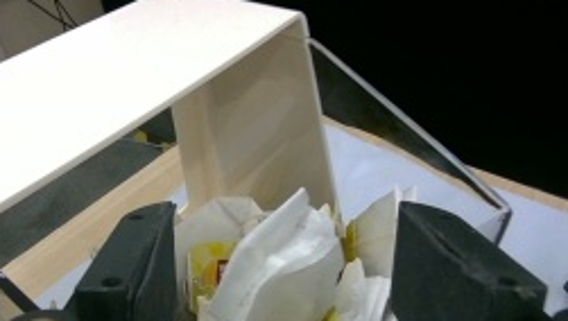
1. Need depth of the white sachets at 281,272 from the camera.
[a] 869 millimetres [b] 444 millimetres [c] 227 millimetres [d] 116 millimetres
d
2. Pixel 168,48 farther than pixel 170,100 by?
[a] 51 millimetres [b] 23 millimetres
b
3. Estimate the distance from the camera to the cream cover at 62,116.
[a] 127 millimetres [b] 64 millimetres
a
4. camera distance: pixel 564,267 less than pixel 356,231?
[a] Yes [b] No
b
